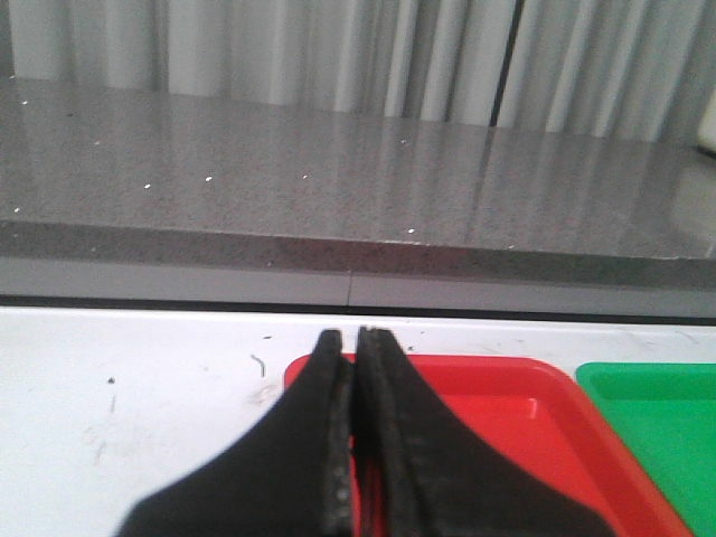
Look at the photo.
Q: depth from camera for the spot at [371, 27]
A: approx. 1132 millimeters
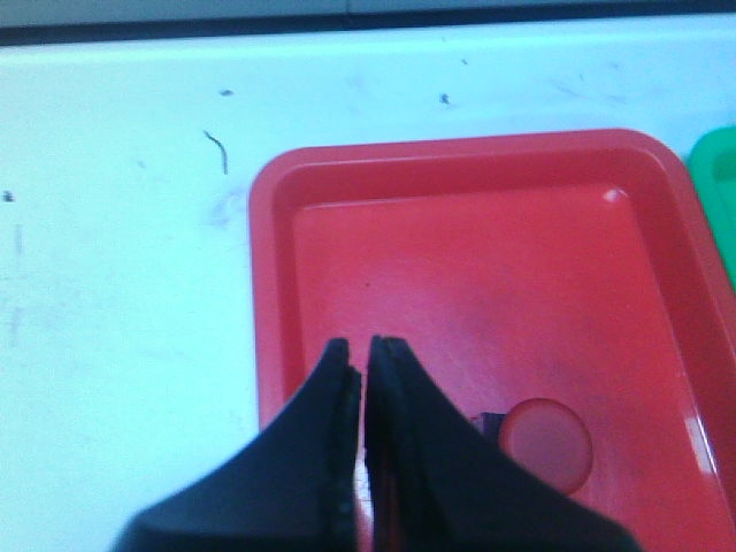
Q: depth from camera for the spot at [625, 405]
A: approx. 314 millimeters
